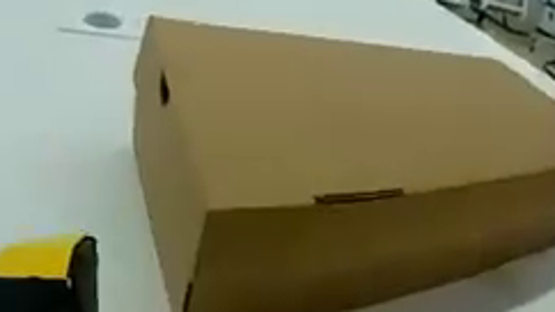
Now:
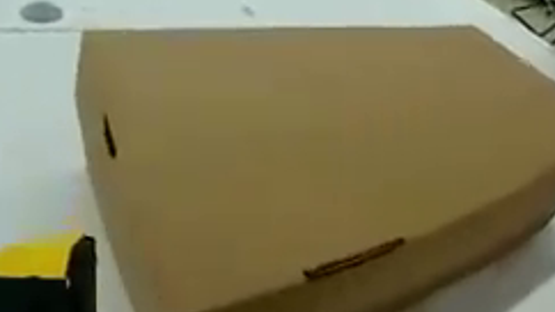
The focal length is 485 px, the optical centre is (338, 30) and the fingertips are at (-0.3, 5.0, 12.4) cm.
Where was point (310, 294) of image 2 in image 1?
[322, 231]
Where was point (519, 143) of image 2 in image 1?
[519, 144]
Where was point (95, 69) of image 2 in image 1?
[156, 42]
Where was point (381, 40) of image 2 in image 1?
[401, 56]
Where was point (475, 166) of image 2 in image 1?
[475, 154]
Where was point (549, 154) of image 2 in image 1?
[551, 157]
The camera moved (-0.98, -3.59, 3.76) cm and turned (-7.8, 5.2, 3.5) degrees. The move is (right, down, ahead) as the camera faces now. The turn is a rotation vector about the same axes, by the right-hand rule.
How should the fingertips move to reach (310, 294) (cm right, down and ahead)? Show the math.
In image 1: (322, 231)
Lens distortion: too large to triangulate
Estimated depth ≈ 14.1 cm
Right of the camera ≈ -0.9 cm
Down from the camera ≈ 8.6 cm
From the fingertips = (right, down, depth) − fingertips = (-0.9, 8.6, 14.1) − (-0.3, 5.0, 12.4) = (-0.6, 3.6, 1.7) cm
Between the fingers? no
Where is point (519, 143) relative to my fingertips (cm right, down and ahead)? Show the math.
In image 1: (519, 144)
Lens distortion: large, but it has little effect on this depth
With the camera's turn undone = (519, 144) rotated by (7.8, -5.2, -3.5) degrees = (471, 64)
Shift in y = 64 − 143 = -79 px
Pixels from centre = 64 − 30 = 34 px
Depth = (focal length × move down − pixels from centre × move ahead) / shift = (485 × (-3.59) − 34 × 3.76) / (-79) = (-1741.15 − 127.84) / (-79) = -1868.99 / (-79) = 23.7 cm
Right of the camera ≈ 9.5 cm
Down from the camera ≈ 5.9 cm
From the fingertips = (right, down, depth) − fingertips = (9.5, 5.9, 23.7) − (-0.3, 5.0, 12.4) = (9.8, 0.9, 11.3) cm
Between the fingers? no
